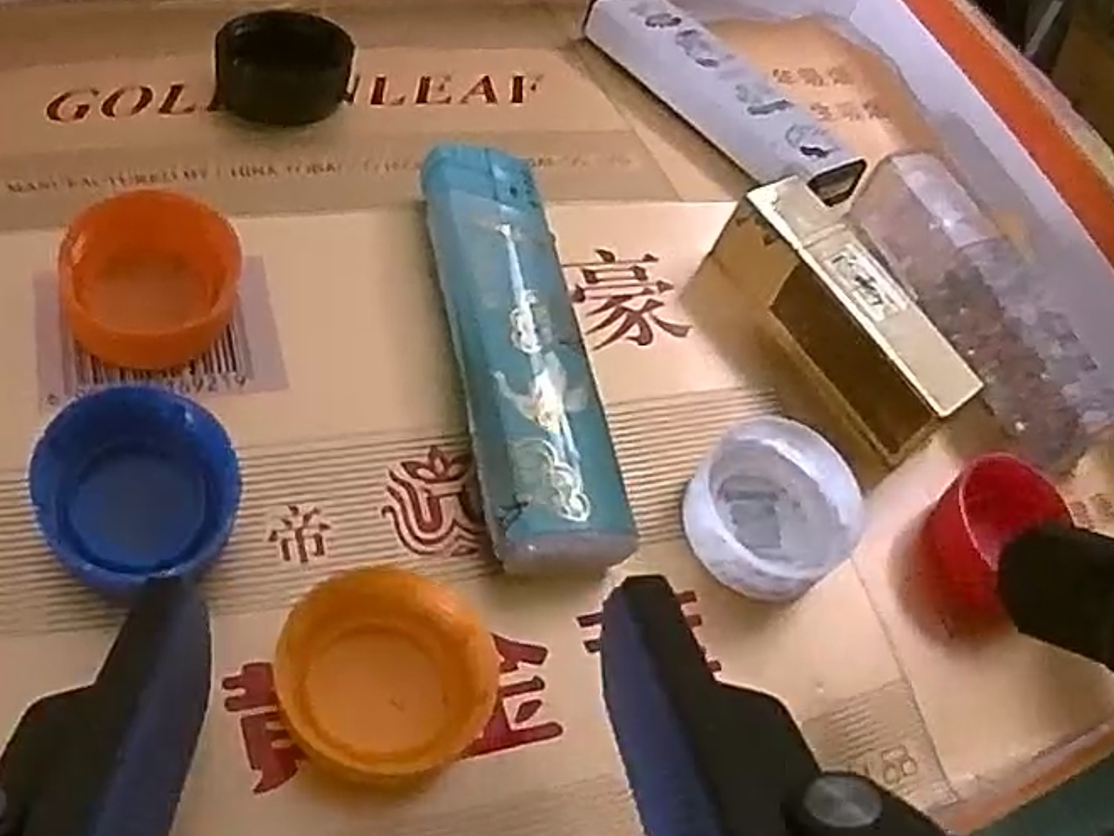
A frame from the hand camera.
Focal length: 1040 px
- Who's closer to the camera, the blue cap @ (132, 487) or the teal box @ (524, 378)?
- The blue cap.
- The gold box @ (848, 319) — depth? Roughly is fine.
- 19 cm.
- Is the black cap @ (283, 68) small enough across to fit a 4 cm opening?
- Yep.
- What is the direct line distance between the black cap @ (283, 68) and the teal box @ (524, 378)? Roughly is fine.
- 9 cm.
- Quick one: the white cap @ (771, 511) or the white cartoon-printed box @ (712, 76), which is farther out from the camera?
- The white cartoon-printed box.
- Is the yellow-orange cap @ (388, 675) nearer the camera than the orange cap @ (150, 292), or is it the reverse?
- The yellow-orange cap.
